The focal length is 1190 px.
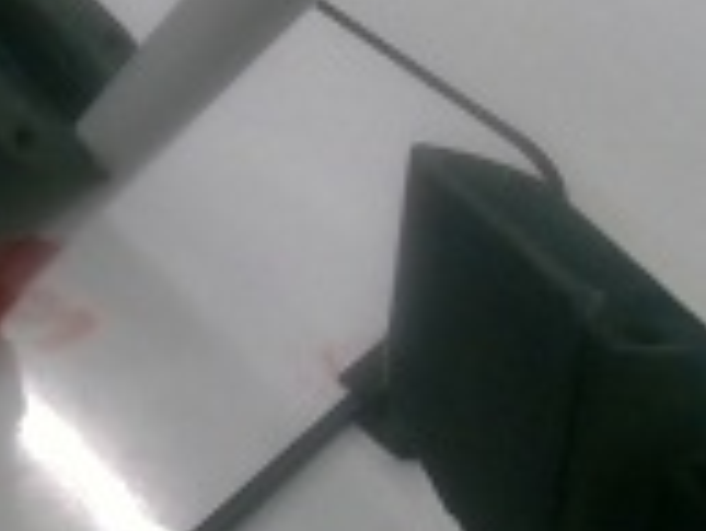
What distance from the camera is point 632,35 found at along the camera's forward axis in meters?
0.31

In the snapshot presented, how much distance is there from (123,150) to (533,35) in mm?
175

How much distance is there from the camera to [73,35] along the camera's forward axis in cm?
15.1

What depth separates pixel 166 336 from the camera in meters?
0.20

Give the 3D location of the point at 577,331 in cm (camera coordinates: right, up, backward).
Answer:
(1.4, -0.4, -8.2)

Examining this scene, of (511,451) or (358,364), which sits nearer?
(511,451)

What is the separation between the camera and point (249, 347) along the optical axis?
208mm

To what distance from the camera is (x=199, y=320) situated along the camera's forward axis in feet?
0.69

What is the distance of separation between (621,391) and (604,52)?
0.764ft

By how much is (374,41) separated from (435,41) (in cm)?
1.8

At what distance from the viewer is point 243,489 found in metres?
0.19

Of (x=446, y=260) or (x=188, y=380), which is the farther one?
(x=188, y=380)

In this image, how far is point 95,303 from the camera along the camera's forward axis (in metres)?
0.20

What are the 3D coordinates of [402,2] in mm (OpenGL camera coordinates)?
(11, 63, -293)

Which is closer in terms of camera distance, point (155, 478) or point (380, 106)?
point (155, 478)

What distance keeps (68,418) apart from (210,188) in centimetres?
6.1

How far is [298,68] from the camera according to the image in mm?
261

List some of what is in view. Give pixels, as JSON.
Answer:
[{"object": "marker", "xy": [210, 35]}]
